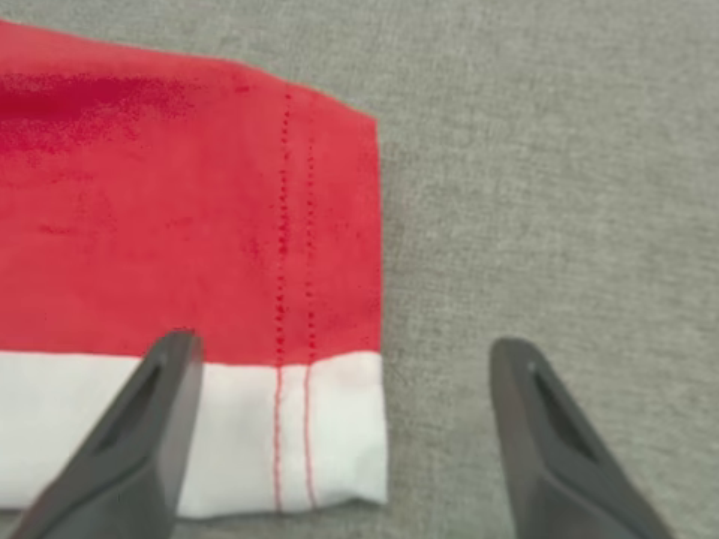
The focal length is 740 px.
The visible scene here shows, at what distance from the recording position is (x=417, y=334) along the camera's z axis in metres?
0.134

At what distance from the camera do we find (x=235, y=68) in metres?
0.150

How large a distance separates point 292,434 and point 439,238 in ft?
0.176

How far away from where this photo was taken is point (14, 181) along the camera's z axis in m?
0.142

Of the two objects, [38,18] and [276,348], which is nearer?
[276,348]

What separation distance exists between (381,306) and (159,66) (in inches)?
2.65

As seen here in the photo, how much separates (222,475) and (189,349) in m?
0.026

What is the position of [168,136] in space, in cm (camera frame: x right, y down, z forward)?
(-3.8, -2.6, 14.6)

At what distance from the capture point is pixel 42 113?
0.148 meters

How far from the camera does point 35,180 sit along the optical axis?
0.468ft

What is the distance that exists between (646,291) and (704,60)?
0.263ft

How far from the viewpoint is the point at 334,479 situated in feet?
0.368

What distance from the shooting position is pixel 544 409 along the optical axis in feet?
0.299

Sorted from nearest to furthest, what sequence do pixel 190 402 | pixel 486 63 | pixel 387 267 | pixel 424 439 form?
pixel 190 402, pixel 424 439, pixel 387 267, pixel 486 63

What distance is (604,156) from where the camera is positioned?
0.535ft

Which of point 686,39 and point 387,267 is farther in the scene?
point 686,39

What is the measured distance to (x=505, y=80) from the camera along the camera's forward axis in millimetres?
179

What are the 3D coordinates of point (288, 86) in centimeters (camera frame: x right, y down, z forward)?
(-1.4, -3.7, 14.9)

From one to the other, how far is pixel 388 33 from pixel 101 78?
0.077 metres

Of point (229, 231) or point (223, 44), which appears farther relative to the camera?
point (223, 44)

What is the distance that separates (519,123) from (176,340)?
10.3cm

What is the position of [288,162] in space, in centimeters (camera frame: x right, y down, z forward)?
(-1.4, -2.0, 14.0)

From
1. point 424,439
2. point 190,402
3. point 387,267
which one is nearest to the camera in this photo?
point 190,402
